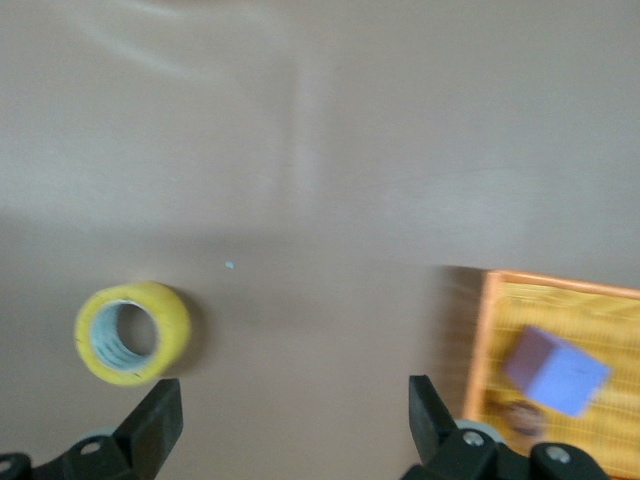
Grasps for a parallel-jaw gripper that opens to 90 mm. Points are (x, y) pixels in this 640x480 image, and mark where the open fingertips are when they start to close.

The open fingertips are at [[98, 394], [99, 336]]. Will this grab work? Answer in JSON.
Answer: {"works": false, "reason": "finger_hits_object"}

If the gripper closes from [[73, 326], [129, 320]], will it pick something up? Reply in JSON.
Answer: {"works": true}

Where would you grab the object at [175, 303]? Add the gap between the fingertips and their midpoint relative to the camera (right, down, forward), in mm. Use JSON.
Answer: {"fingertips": [[147, 346], [163, 379]], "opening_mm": 43, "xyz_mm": [-193, 141, 446]}

